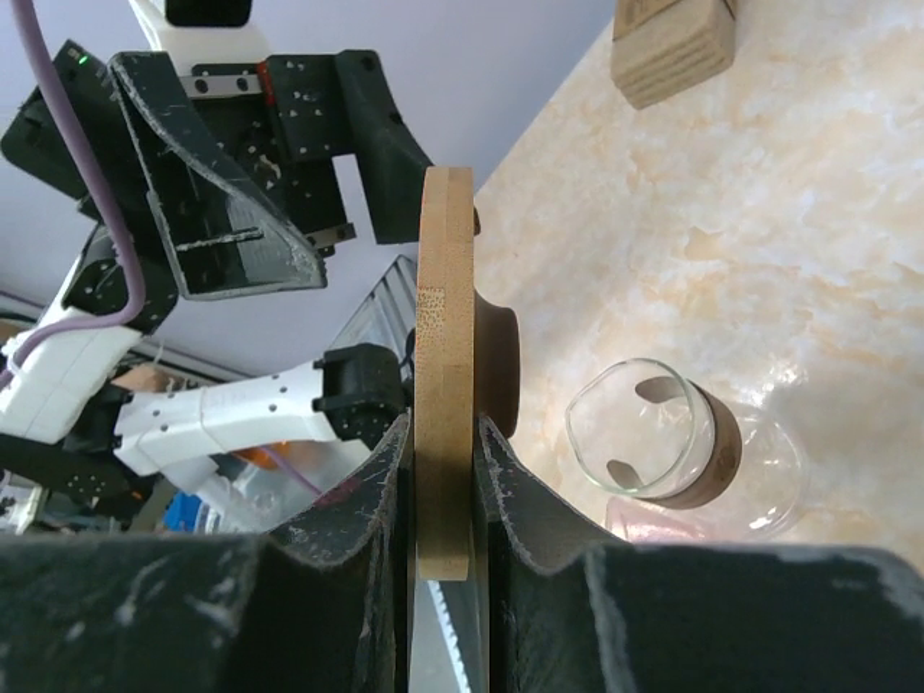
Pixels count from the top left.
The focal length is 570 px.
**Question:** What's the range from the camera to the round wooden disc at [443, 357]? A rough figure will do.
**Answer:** About 12 cm from the camera.

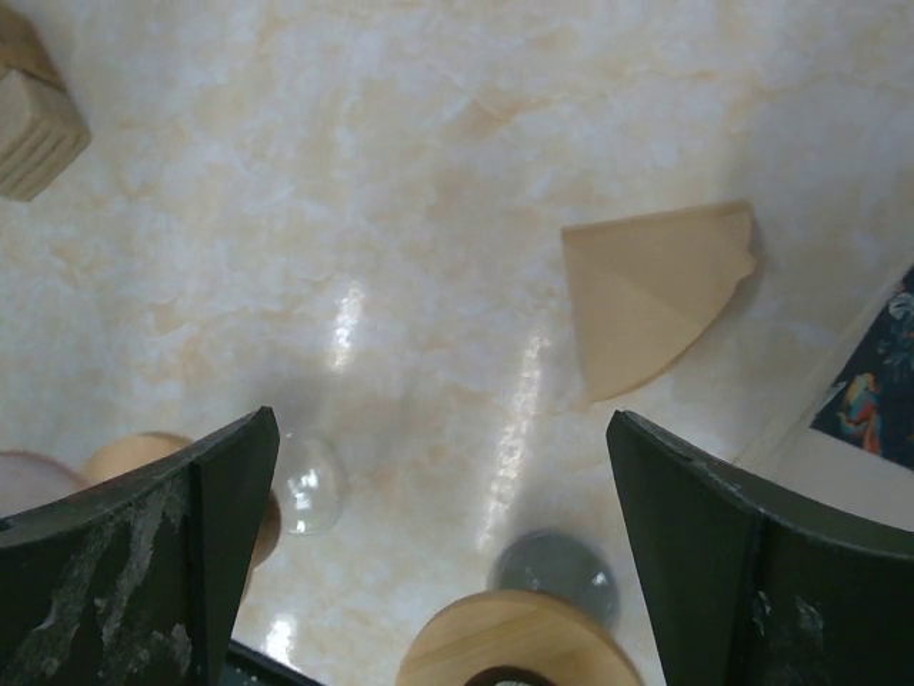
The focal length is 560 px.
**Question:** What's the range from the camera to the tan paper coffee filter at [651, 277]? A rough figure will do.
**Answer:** About 34 cm from the camera.

